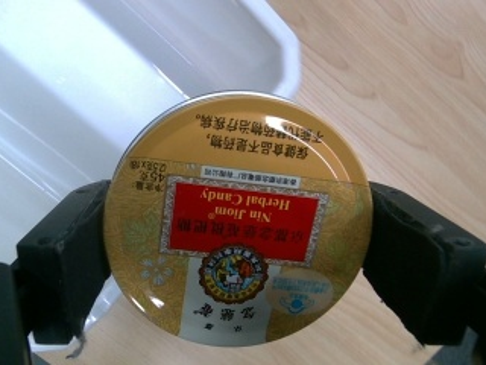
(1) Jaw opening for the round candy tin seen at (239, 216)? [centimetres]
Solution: Roughly 6.8 cm
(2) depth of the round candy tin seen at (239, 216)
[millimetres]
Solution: Roughly 82 mm
